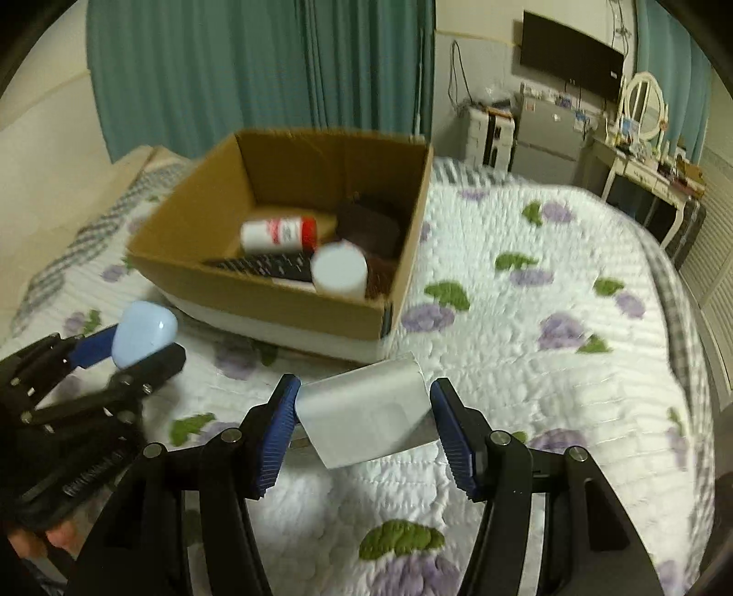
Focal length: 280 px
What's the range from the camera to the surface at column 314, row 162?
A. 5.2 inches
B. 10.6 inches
B. 10.6 inches

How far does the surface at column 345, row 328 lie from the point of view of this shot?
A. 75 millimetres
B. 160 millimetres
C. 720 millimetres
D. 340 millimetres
B. 160 millimetres

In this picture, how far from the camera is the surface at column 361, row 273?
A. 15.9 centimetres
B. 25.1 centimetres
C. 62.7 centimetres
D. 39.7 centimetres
A. 15.9 centimetres

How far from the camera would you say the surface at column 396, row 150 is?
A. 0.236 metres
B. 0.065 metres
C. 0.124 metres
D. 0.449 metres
A. 0.236 metres

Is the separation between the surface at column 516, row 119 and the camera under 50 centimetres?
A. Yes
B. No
B. No

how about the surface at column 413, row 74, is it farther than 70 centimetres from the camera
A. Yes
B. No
A. Yes

